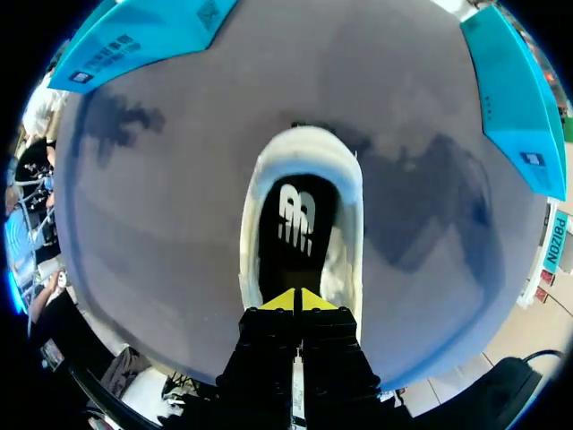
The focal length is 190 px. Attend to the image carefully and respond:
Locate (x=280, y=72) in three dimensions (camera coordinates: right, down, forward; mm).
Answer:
(-20, -156, 153)

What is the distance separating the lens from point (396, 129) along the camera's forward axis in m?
0.169

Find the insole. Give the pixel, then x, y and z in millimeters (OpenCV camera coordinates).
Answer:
(295, 219), at (-3, 0, 150)

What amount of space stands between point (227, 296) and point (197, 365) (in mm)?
251

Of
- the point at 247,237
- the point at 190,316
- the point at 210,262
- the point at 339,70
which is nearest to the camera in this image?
the point at 247,237

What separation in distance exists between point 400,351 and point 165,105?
0.541 metres

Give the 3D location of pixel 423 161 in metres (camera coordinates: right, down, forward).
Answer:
(0.144, -0.068, 0.177)

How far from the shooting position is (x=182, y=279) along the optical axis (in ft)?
0.684

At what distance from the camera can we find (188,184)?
18.0cm

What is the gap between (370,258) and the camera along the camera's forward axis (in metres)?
0.204

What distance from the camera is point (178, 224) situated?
190 mm

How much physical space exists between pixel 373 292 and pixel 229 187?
212 millimetres

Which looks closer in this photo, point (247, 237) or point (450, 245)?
point (247, 237)

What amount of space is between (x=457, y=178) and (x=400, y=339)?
0.276 meters

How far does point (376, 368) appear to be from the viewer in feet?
0.882

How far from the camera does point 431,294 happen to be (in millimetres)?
224

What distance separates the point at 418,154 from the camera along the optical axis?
0.576ft

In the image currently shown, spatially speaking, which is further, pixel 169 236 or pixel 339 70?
pixel 169 236
